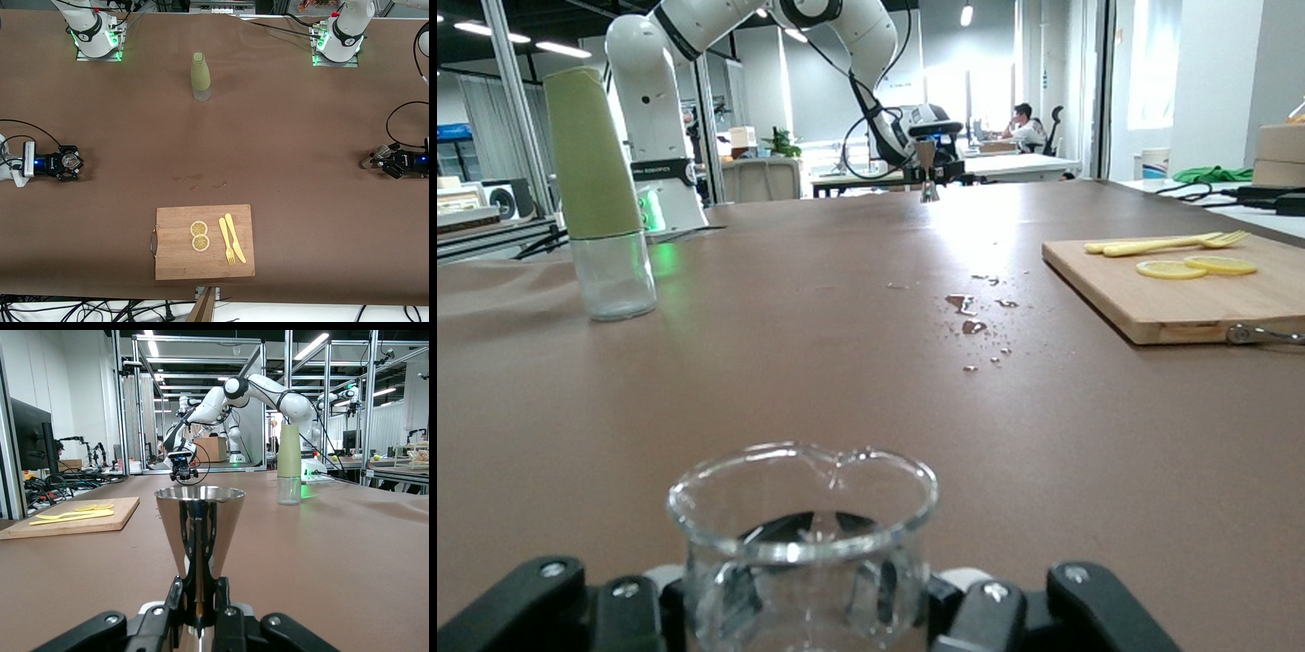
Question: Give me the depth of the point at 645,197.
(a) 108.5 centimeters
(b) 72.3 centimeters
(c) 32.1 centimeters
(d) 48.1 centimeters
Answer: a

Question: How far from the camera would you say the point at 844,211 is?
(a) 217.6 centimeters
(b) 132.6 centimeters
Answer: b

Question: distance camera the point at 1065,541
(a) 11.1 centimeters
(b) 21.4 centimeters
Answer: b

